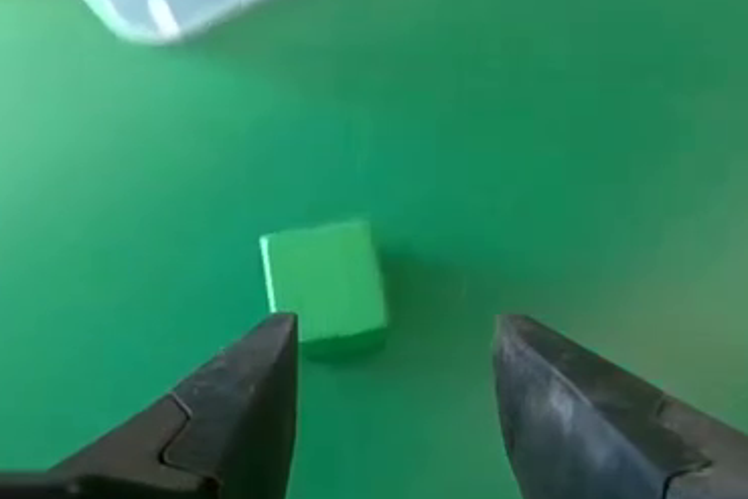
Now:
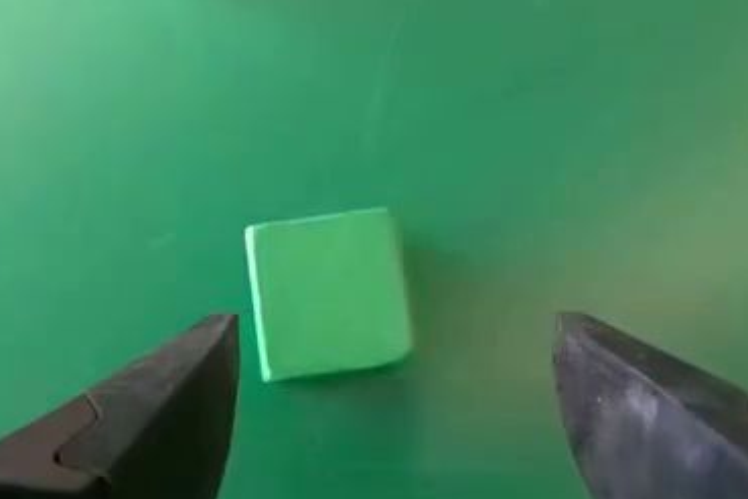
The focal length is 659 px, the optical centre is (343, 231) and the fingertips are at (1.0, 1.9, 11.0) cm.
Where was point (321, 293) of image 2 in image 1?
[314, 281]
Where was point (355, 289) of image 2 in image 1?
[339, 277]
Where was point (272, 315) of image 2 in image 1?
[282, 302]
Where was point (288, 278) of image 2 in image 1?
[289, 270]
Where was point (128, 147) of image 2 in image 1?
[169, 185]
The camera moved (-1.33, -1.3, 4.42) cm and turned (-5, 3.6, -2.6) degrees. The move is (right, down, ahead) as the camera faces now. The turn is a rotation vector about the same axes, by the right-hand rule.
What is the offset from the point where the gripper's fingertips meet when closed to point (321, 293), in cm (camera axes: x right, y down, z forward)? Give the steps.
Same point in image 1: (314, 281)
Lens distortion: small
Corrected for the turn = (314, 281) rotated by (5, -3.6, 2.6) degrees = (272, 221)
Disparity in y = 221 − 293 = -72 px
Pixels from centre = 221 − 231 = -10 px
Depth = (focal length × move down − pixels from centre × move ahead) / disparity = (659 × (-1.3) − (-10) × 4.42) / (-72) = (-856.7 − (-44.2)) / (-72) = -812.5 / (-72) = 11.3 cm
Right of the camera = (x − centre x) × depth / focal length = (321 − 343) × 11.3 / 659 = -0.4 cm
Down from the camera = (y − centre y) × depth / focal length = (293 − 231) × 11.3 / 659 = 1.1 cm
Offset = (right, down, depth) − fingertips = (-0.4, 1.1, 11.3) − (1.0, 1.9, 11.0) = (-1.4, -0.8, 0.3) cm
Between the fingers? maybe
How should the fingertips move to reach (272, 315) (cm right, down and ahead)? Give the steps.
Same point in image 1: (282, 302)
Lens distortion: small
Corrected for the turn = (282, 302) rotated by (5, -3.6, 2.6) degrees = (239, 241)
Disparity in y = 241 − 315 = -74 px
Pixels from centre = 241 − 231 = 10 px
Depth = (focal length × move down − pixels from centre × move ahead) / disparity = (659 × (-1.3) − 10 × 4.42) / (-74) = (-856.7 − 44.2) / (-74) = -900.9 / (-74) = 12.2 cm
Right of the camera = (x − centre x) × depth / focal length = (272 − 343) × 12.2 / 659 = -1.3 cm
Down from the camera = (y − centre y) × depth / focal length = (315 − 231) × 12.2 / 659 = 1.6 cm
Offset = (right, down, depth) − fingertips = (-1.3, 1.6, 12.2) − (1.0, 1.9, 11.0) = (-2.3, -0.3, 1.2) cm
Between the fingers? maybe
